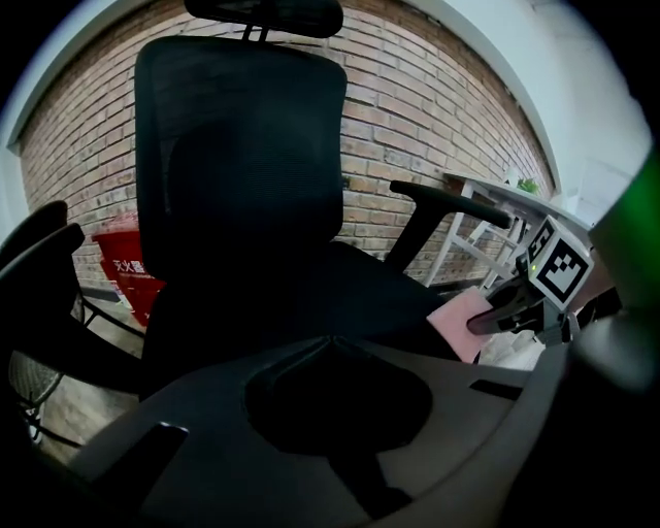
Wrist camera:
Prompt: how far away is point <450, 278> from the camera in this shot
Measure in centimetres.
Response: The depth is 99.9cm.

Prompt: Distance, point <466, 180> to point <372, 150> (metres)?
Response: Roughly 0.387m in a straight line.

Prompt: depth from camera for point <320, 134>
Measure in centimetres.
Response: 31.8cm.

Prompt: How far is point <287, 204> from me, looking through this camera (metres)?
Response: 0.336m from the camera.

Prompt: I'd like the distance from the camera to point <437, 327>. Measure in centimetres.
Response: I'd estimate 19.9cm.

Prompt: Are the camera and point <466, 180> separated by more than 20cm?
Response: Yes

